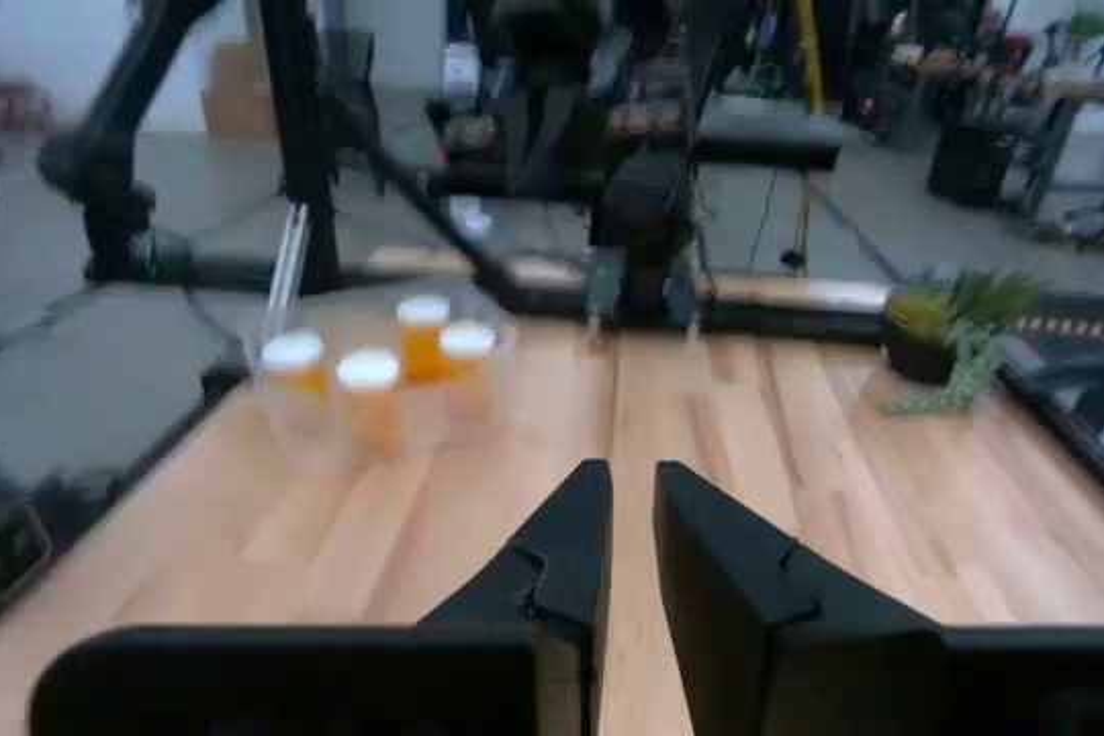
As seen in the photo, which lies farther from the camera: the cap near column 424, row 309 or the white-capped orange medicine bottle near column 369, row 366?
the cap
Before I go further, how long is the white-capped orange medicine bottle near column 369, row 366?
3.1 inches
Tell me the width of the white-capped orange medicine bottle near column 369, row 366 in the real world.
1.6 inches
